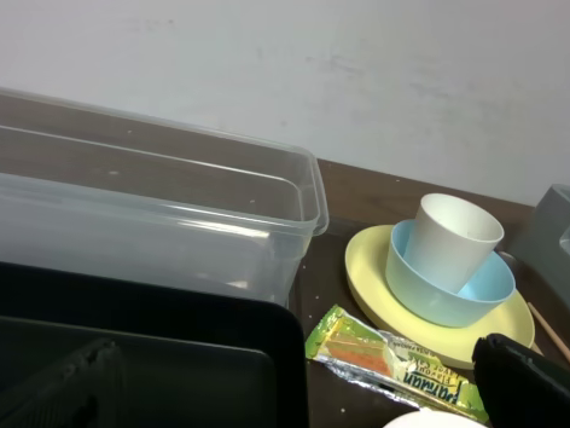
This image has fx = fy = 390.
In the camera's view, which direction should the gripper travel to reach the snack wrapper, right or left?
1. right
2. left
1.
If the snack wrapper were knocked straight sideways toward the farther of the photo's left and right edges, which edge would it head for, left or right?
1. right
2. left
2.
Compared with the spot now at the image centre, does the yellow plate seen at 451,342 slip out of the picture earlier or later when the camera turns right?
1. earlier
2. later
2.
